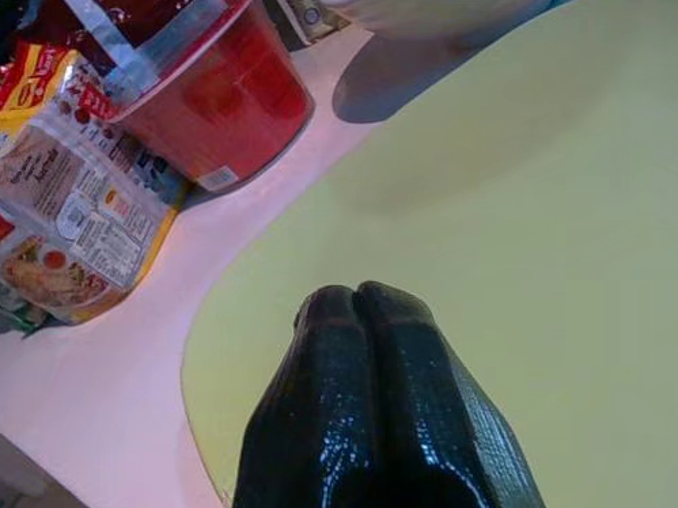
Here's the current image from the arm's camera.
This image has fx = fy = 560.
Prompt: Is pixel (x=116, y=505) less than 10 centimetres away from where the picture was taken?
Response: Nope

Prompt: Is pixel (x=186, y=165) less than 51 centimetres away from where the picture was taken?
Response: Yep

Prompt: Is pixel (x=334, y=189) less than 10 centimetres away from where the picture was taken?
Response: Nope

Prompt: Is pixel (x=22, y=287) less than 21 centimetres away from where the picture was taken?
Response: Nope

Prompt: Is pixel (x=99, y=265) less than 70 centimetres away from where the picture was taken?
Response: Yep

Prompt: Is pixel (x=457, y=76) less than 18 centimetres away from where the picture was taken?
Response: Nope

